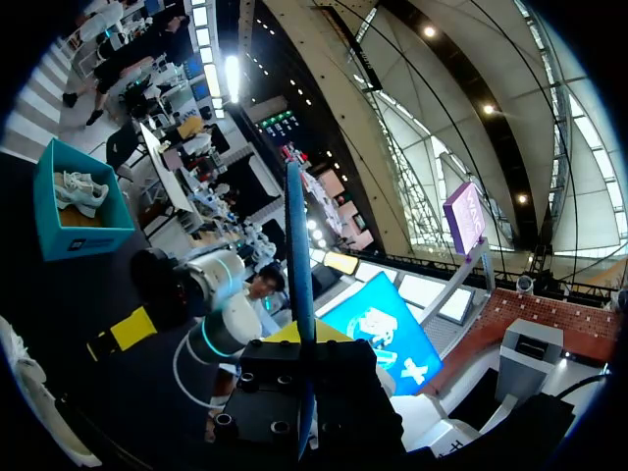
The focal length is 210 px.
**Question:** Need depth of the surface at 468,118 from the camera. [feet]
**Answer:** 9.8

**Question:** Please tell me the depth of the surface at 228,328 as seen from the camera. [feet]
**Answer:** 1.1

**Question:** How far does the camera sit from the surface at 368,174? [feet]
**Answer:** 19.5

